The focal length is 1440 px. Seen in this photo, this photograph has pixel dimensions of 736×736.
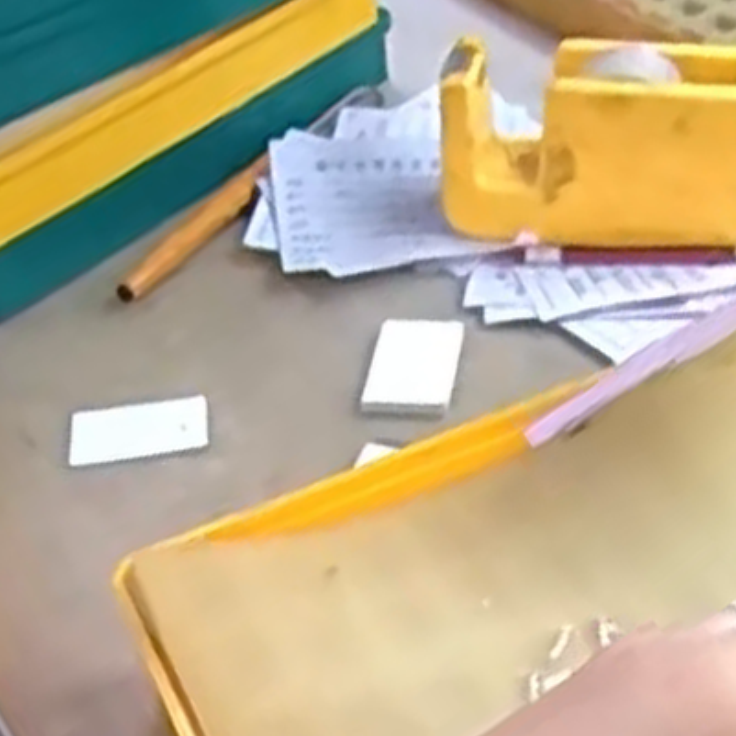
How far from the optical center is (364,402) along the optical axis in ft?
1.759

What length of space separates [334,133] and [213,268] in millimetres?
107

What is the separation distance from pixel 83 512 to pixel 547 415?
167mm

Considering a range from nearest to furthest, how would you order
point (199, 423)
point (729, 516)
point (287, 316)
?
1. point (729, 516)
2. point (199, 423)
3. point (287, 316)

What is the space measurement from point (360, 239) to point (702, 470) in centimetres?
22.9

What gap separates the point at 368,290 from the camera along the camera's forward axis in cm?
60.0

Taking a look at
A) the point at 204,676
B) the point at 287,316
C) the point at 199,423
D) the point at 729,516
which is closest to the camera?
the point at 204,676

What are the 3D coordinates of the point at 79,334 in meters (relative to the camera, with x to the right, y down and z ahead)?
(-0.116, -0.013, 0.589)

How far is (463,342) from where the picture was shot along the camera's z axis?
1.836 feet

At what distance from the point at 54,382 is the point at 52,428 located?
2.5 centimetres

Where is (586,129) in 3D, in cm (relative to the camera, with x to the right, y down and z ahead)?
(8.8, -9.6, 58.5)

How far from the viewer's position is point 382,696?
0.386 metres

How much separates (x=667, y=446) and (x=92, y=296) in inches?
10.51

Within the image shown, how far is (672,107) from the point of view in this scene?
571 millimetres

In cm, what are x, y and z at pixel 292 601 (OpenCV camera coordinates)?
(-2.2, 6.7, 41.2)

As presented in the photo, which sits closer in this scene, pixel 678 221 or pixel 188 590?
pixel 188 590

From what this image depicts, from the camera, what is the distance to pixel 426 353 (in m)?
0.558

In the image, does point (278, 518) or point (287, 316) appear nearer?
point (278, 518)

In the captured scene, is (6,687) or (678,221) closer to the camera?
(6,687)

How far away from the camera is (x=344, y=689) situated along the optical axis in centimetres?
38.6

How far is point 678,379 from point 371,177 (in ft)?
0.750

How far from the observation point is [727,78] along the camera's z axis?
579mm

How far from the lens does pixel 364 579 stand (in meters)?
0.424
